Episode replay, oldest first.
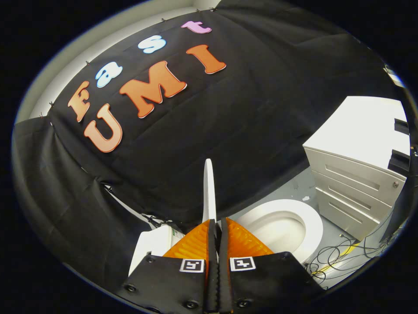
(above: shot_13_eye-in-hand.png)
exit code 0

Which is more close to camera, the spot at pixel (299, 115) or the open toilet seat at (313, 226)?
open toilet seat at (313, 226)
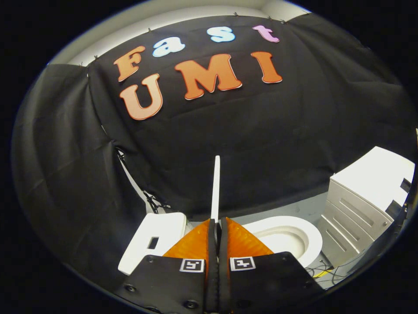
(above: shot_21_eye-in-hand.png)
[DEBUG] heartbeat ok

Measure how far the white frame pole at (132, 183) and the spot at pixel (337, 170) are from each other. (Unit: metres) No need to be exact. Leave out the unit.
1.98
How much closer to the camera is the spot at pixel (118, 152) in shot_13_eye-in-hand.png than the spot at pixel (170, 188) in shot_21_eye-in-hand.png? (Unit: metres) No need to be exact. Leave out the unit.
0.29
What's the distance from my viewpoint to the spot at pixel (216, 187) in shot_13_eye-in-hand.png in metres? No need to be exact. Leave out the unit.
1.16
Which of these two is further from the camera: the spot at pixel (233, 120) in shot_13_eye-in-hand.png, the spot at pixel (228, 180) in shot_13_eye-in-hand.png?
spot at pixel (228, 180) in shot_13_eye-in-hand.png
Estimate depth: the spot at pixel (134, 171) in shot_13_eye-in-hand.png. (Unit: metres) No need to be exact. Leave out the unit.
1.00
